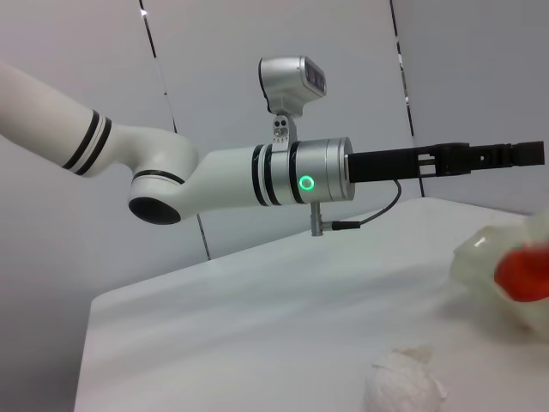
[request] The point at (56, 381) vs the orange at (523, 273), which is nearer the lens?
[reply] I'd say the orange at (523, 273).
